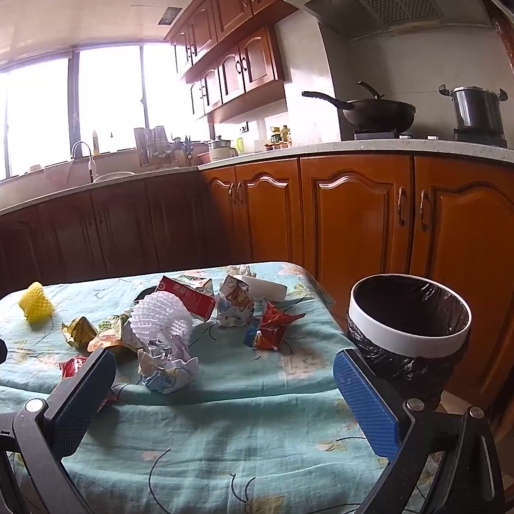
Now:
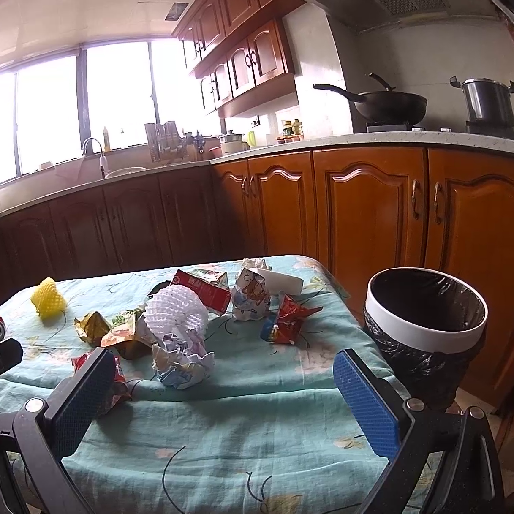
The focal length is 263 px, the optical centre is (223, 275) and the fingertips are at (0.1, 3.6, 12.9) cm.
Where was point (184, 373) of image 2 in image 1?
[169, 377]
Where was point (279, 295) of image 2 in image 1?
[262, 302]
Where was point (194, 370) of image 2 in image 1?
[178, 375]
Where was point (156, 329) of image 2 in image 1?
[141, 334]
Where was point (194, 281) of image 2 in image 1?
[179, 287]
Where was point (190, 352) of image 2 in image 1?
[174, 357]
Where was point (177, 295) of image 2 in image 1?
[162, 301]
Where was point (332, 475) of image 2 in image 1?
[314, 477]
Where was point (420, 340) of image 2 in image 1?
[402, 345]
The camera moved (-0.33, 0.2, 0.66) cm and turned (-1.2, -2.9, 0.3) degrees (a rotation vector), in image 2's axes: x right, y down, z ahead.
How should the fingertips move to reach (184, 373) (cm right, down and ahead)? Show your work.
Same point in image 1: (169, 377)
Lens distortion: small
With the camera's turn undone = (169, 377) rotated by (1.2, 2.9, -0.3) degrees = (184, 370)
Shift in y = 370 - 373 = -3 px, too small to triangulate
Depth ~ 23.1 cm
Right of the camera ~ -3.6 cm
Down from the camera ~ 9.1 cm
From the fingertips = (right, down, depth) - fingertips = (-3.6, 9.1, 23.1) - (0.1, 3.6, 12.9) = (-3.7, 5.5, 10.2) cm
If I closed now, would that point be between the fingertips? no
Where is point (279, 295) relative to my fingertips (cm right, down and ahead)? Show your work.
Same point in image 1: (262, 302)
Lens distortion: small
With the camera's turn undone = (262, 302) rotated by (1.2, 2.9, -0.3) degrees = (276, 296)
Shift in x = 276 - 279 = -3 px, too small to triangulate
Depth ~ 38.6 cm
Right of the camera ~ 8.3 cm
Down from the camera ~ 3.1 cm
From the fingertips = (right, down, depth) - fingertips = (8.3, 3.1, 38.6) - (0.1, 3.6, 12.9) = (8.2, -0.5, 25.7) cm
If I closed now, would that point be between the fingertips? no
